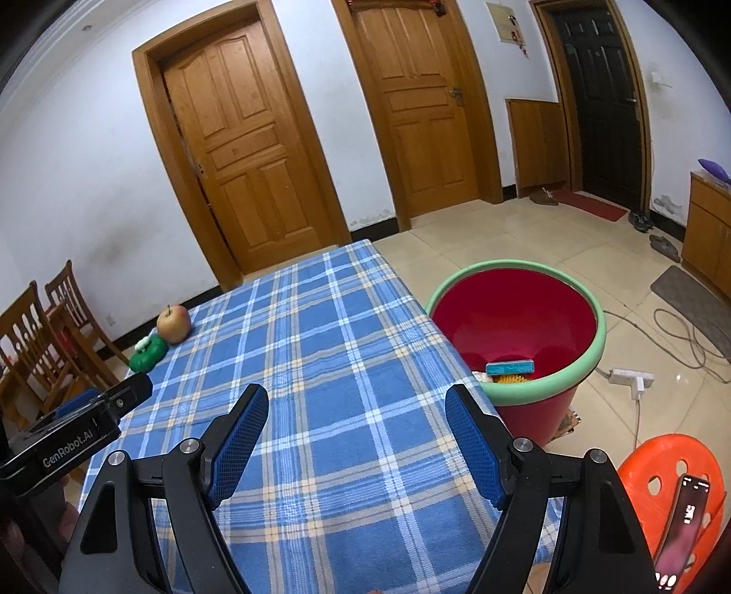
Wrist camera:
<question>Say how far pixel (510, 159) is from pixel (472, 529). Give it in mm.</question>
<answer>2517 mm</answer>
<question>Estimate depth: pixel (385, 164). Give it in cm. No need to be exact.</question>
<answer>170 cm</answer>
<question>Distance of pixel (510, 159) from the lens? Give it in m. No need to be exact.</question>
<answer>1.85 m</answer>
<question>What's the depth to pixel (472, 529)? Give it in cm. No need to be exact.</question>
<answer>14 cm</answer>
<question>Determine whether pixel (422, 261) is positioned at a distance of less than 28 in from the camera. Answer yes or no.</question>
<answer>no</answer>
